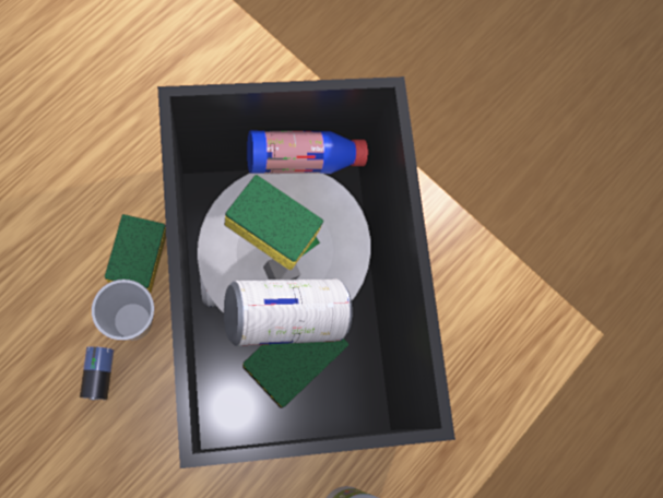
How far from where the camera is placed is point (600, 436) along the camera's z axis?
1578 millimetres

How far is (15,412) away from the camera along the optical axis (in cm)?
81.1

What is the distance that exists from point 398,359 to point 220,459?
26.5cm

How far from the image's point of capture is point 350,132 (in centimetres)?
84.9

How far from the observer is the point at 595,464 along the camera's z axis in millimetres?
1559

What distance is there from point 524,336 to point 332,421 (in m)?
0.28

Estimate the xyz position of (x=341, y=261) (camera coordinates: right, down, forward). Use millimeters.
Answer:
(11, 14, 794)

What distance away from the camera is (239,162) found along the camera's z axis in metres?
0.90

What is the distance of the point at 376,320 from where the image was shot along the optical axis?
902 millimetres

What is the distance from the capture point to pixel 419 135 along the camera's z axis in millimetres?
1709

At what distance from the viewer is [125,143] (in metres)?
0.92

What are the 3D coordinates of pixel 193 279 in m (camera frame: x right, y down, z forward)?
(-0.177, 0.038, 0.881)

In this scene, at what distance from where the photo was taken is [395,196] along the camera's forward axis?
30.40 inches

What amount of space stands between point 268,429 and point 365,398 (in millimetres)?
129

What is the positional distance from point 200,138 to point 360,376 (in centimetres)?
35.6

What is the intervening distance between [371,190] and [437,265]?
0.14 metres

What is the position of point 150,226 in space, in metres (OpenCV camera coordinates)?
(-0.226, -0.028, 0.857)
